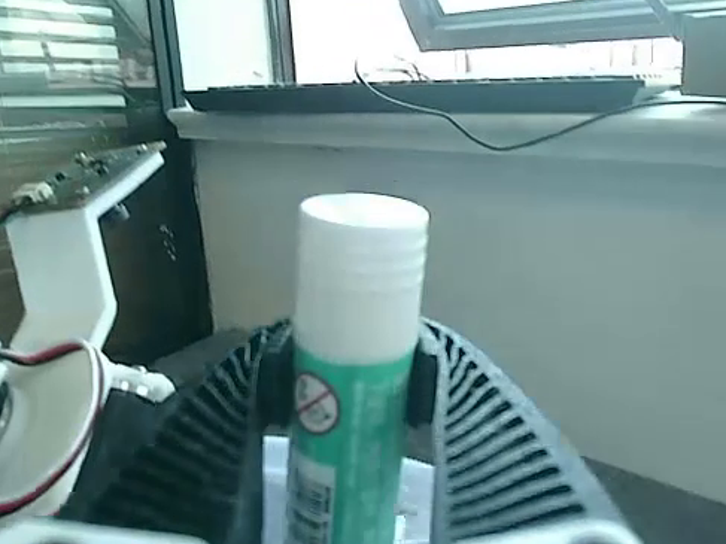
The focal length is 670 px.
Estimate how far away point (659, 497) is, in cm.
48.9
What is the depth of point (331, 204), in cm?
11.2
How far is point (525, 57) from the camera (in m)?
0.96
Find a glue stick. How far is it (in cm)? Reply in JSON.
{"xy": [361, 251], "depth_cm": 10.4}
